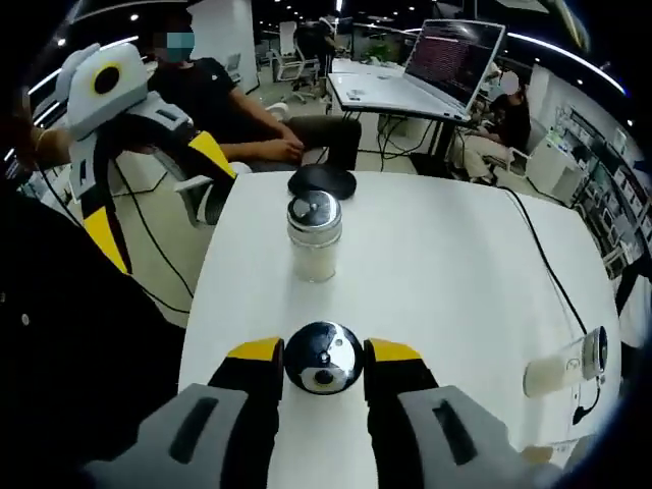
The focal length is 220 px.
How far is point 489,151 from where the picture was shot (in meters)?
1.221

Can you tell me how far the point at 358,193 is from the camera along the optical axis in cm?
31.8

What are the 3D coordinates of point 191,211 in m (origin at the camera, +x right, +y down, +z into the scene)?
(-0.474, -0.118, 0.660)

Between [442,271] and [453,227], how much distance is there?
0.088 meters

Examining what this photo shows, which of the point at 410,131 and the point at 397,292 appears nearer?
the point at 397,292

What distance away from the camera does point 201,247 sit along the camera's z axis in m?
1.187

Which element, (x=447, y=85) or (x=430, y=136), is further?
(x=430, y=136)

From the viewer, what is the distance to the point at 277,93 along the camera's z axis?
10.934 feet

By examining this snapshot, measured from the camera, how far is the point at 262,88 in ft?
12.508

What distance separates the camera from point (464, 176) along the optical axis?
1577 mm

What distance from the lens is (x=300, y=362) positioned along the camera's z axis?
0.102m

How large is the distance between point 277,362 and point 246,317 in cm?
13.0

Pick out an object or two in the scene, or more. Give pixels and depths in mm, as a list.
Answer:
- white table (458,275): 232 mm
- seasoning bottle (324,358): 102 mm

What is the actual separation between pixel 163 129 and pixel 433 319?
0.312 meters

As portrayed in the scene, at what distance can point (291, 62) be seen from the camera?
8.152ft

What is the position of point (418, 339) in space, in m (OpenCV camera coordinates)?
(0.097, 0.097, 0.188)

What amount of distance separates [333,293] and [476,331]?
0.176 m

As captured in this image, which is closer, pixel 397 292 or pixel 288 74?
pixel 397 292
